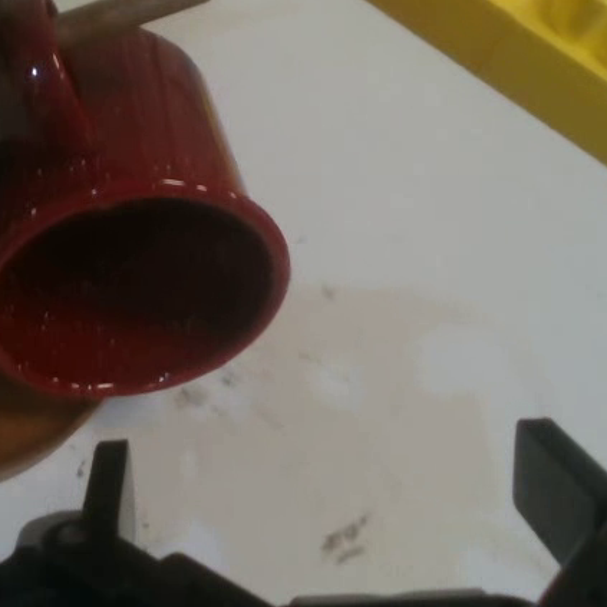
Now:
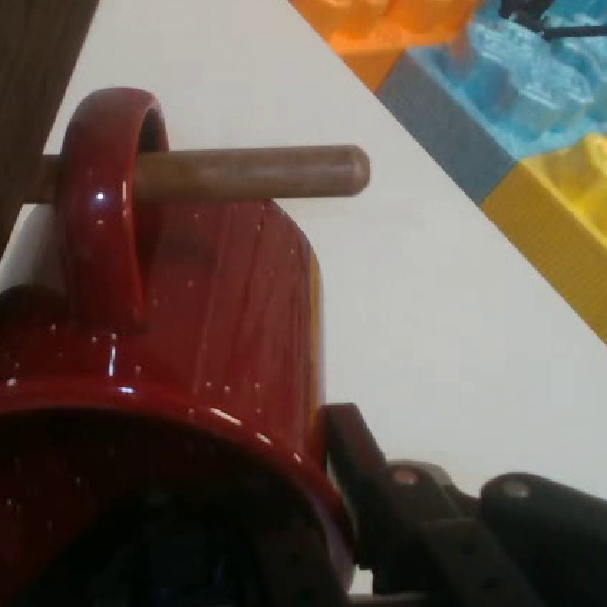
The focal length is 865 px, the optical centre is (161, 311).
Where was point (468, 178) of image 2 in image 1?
out of view
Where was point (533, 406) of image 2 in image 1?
[417, 140]
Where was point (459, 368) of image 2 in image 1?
[352, 126]
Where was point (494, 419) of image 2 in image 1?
[388, 159]
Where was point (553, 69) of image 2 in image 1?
out of view
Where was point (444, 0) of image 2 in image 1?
out of view
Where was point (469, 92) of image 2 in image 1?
out of view
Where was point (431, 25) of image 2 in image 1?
out of view
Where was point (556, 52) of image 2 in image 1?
out of view
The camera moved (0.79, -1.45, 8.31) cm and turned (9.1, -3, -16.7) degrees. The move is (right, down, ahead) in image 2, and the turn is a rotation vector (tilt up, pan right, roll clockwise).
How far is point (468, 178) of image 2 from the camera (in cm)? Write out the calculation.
Same point in image 1: out of view, so can't triangulate
Depth by eye ≈ 81.0 cm
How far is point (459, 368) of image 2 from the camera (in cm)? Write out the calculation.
Same point in image 1: (352, 126)
Lens distortion: small
Without the rotation = (352, 126) rotated by (-9.1, 3, 16.7) degrees = (422, 331)
Shift in x = 422 - 459 = -37 px
Pixels from centre = 422 - 161 = 261 px
Depth = (focal length × move right - pixels from centre × move ahead) / shift = (865 × 0.79 - 261 × 8.31) / (-37) = (683.35 - 2168.91) / (-37) = -1485.56 / (-37) = 40.2 cm
